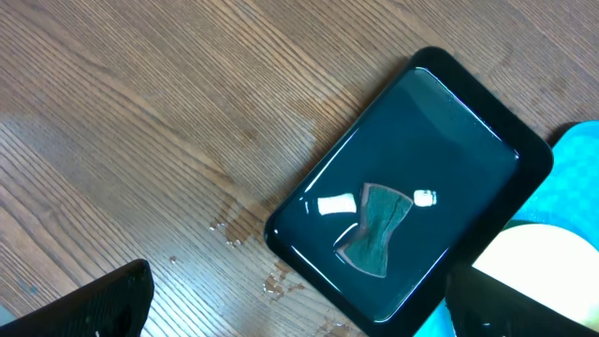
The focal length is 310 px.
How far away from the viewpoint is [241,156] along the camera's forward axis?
336 millimetres

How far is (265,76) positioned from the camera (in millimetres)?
340

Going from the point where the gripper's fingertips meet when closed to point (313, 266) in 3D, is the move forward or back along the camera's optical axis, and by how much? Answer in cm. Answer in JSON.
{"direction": "forward", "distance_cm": 23.9}

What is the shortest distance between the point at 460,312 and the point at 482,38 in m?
0.368

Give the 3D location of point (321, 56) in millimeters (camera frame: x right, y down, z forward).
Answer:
(24, -128, 344)

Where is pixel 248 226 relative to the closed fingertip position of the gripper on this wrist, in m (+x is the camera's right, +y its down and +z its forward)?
(-0.056, 0.028, 0.239)

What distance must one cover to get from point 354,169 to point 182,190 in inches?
7.47

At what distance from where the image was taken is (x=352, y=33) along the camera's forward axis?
34.6cm

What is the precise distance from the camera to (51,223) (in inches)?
12.75

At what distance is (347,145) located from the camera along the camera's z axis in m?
0.339

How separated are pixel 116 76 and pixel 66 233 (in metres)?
0.179

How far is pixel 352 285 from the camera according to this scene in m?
0.336

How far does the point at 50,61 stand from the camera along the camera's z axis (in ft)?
1.080

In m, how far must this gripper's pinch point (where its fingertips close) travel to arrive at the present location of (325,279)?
0.257

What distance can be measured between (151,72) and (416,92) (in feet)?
0.972

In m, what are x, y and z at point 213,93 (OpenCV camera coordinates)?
(-0.096, -0.085, 0.337)

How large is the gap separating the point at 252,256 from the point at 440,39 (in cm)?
32.7

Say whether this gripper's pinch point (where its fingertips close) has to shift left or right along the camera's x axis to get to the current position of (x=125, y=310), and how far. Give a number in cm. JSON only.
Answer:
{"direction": "left", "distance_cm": 4.6}

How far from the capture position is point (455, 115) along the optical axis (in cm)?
34.3

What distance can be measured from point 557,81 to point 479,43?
0.103m

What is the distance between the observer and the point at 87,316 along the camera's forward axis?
0.067 meters

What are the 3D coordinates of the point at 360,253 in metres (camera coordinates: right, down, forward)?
(0.067, 0.093, 0.336)
